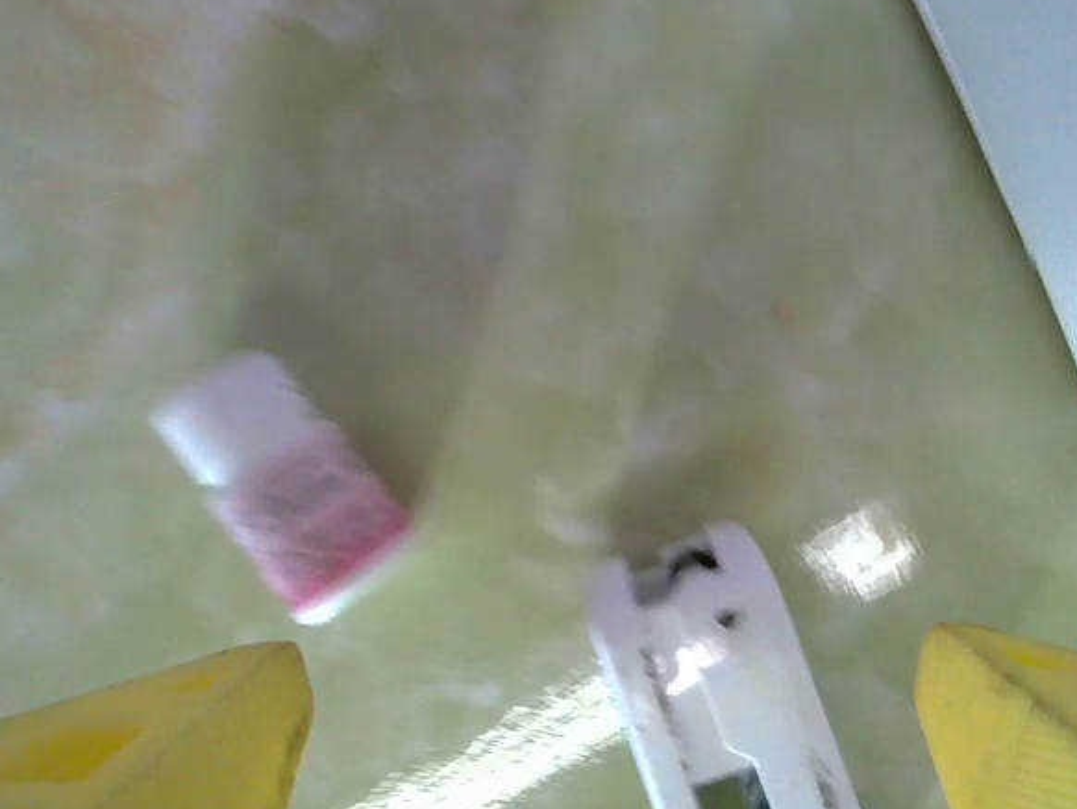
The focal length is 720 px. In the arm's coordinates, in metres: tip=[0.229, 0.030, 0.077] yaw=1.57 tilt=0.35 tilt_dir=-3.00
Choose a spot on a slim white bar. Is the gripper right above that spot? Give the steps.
Slim white bar: pixel (722, 700)
Spot straight below the gripper: (624, 523)
Gap right in the image: about 0.019 m
Gap up in the image: about -0.026 m
Image right, in the arm's axes = (cos(yaw), sin(yaw)) = (cos(1.57), sin(1.57)) = (0.001, 1.000)
Image up, in the arm's axes = (-sin(yaw), cos(yaw)) = (-1.000, 0.001)
Move = gap right * image right + gap up * image up = 0.019 * (0.001, 1.000) + (-0.026) * (-1.000, 0.001) = (0.026, 0.019) m
Target = tip + move = (0.229, 0.030) + (0.026, 0.019) = (0.255, 0.049) m
Distance to move = sqrt(0.026^2 + 0.019^2) = 0.032 m
Lined up (within 0.02 m)? 0.032 >= 0.02, so no
